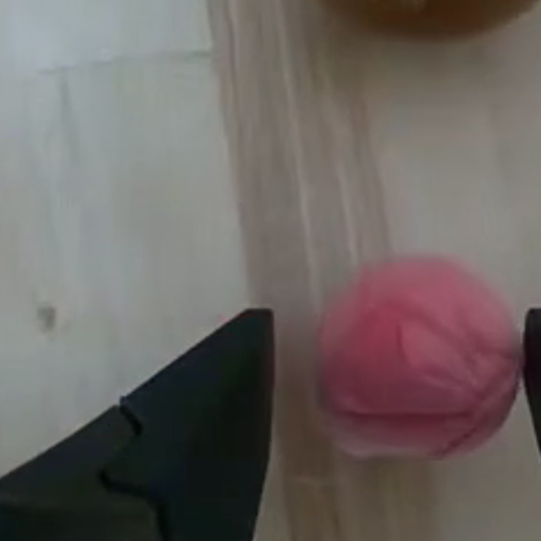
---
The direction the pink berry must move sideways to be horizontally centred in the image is left.
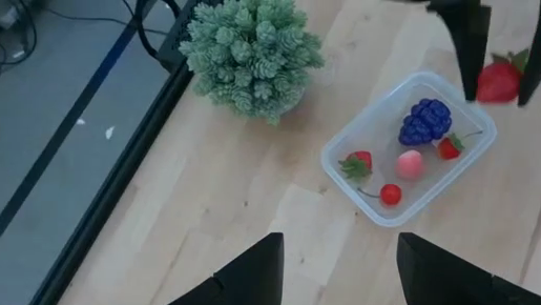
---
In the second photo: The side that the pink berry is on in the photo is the right.
